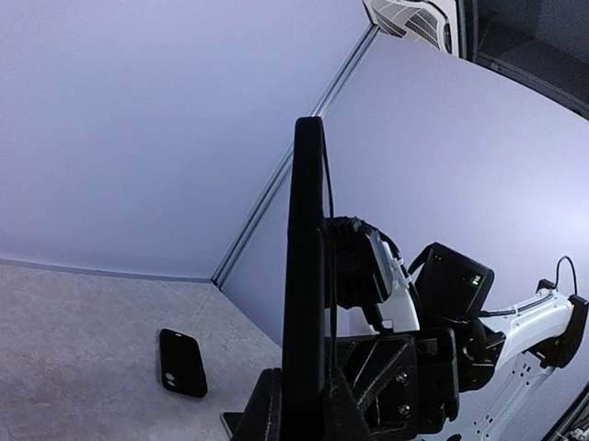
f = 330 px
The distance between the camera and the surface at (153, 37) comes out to 46.4 centimetres.
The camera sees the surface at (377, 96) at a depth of 86.5 centimetres.
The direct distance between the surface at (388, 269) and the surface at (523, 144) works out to 72.2 centimetres.
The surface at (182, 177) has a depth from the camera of 69.0 centimetres.
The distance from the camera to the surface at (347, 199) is 85.2 centimetres.
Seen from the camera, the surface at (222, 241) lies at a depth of 91.2 centimetres.
